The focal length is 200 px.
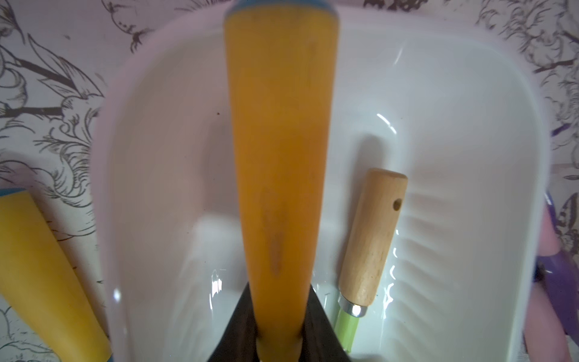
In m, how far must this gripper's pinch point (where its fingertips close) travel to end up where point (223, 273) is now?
0.051

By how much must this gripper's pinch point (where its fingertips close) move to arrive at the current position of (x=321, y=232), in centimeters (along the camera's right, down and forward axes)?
(2.8, -1.7, 3.9)

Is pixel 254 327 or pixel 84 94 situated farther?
pixel 84 94

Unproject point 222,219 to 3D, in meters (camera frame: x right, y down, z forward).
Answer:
(-0.035, 0.024, 0.124)

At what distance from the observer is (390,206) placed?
0.366ft

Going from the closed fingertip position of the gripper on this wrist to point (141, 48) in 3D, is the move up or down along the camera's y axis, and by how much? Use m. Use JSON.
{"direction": "up", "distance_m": 0.114}

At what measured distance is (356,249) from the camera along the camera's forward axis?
0.119 metres

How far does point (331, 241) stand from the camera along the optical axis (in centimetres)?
13.7

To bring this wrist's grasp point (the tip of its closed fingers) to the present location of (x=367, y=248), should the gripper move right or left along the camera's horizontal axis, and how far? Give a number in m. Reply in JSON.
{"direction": "right", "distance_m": 0.050}

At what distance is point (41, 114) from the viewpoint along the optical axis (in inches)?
4.11

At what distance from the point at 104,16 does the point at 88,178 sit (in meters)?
0.080

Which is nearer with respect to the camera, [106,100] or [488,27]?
[106,100]

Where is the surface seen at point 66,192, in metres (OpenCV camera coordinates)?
(-0.117, 0.007, 0.111)

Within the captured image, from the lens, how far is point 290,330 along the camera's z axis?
0.214 feet

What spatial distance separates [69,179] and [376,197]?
0.169 meters

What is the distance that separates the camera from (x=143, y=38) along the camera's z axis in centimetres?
10.7

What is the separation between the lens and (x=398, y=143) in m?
0.128

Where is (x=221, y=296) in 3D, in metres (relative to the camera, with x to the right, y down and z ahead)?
(-0.038, 0.073, 0.132)

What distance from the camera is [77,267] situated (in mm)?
118

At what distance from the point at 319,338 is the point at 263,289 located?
0.074ft

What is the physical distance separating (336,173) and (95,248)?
0.149 metres

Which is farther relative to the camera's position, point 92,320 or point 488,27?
point 488,27

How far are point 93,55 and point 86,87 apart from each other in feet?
0.050

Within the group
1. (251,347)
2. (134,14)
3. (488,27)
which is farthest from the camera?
(488,27)

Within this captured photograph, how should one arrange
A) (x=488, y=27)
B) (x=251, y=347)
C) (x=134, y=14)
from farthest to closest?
(x=488, y=27) → (x=134, y=14) → (x=251, y=347)

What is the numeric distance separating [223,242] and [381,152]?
0.372ft

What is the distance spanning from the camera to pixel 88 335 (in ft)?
0.372
